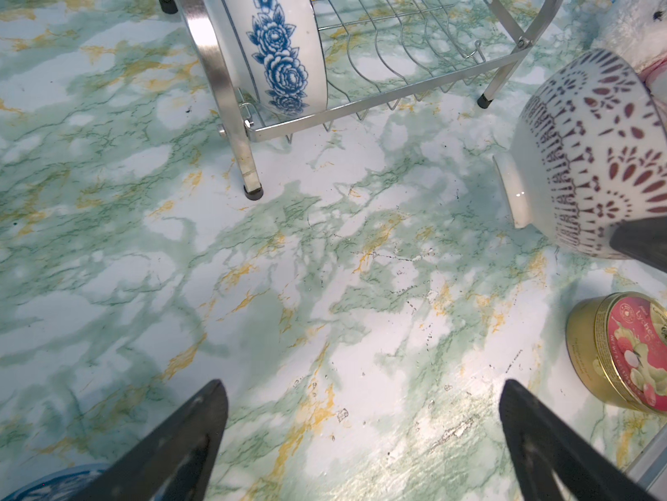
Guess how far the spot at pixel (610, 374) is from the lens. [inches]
9.0 inches

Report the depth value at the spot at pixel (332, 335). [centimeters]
24.2 centimeters

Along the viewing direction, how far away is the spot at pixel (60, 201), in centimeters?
24.3 centimeters

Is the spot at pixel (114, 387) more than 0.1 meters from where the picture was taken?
Yes

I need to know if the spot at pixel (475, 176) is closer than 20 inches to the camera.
Yes

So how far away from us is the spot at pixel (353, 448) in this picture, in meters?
0.220 meters

